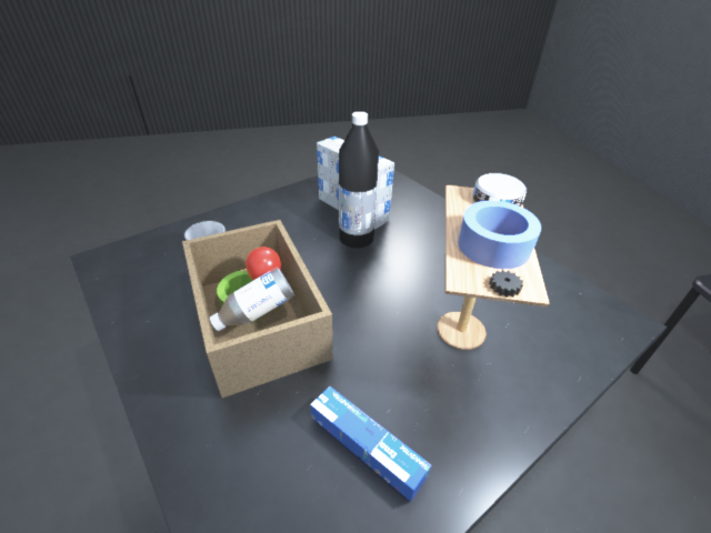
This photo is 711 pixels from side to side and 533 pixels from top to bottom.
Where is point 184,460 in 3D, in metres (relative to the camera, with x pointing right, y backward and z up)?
(-0.252, -0.607, -0.287)

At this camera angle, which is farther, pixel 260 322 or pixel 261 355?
pixel 260 322

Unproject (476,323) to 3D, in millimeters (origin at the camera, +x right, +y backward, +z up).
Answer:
(239, -814, -114)

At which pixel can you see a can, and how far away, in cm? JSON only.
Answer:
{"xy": [499, 189], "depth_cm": 69.5}

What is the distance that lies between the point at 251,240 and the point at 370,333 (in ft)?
1.045

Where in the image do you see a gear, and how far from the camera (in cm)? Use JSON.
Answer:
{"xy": [506, 283], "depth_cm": 54.6}

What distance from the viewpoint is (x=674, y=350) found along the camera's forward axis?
1.635 m

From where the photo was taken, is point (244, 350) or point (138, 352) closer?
point (244, 350)

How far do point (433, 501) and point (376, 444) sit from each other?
0.108 m

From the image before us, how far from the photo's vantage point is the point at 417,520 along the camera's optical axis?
1.813 ft

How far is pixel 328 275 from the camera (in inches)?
36.45

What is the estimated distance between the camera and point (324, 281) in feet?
2.991

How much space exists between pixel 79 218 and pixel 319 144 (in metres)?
1.854

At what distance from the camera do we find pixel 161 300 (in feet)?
2.811

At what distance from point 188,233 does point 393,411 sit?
57.5 centimetres

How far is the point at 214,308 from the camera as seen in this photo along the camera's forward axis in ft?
2.752

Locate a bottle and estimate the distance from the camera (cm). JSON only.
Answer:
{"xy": [253, 300], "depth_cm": 72.2}

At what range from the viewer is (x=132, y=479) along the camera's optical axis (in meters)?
1.221

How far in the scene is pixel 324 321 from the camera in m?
0.677

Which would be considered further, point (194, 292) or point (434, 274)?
point (434, 274)
